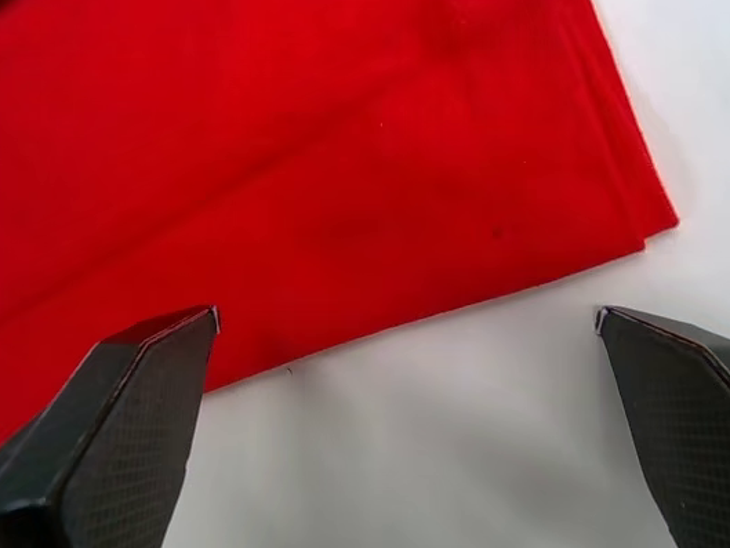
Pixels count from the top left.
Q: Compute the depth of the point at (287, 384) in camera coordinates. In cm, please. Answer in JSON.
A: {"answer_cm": 13.3}
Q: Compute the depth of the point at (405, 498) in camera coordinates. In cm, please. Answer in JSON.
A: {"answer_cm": 11.9}
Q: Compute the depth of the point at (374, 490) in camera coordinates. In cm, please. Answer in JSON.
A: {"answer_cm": 12.3}
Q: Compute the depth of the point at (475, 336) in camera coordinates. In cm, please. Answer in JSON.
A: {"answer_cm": 11.1}
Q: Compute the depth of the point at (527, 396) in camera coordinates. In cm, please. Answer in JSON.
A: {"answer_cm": 10.7}
